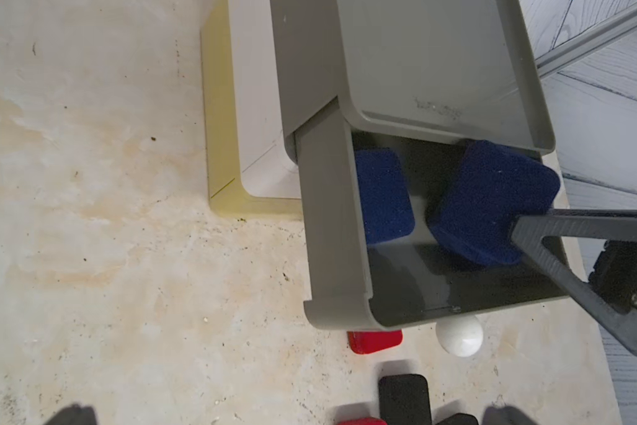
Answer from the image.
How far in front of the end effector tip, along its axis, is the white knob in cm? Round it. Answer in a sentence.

Projected onto the approach axis, the distance from the fingertips to the white knob comes to 13 cm.

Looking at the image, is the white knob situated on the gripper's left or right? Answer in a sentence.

Aligning the TCP with the white knob requires a shift to the right.

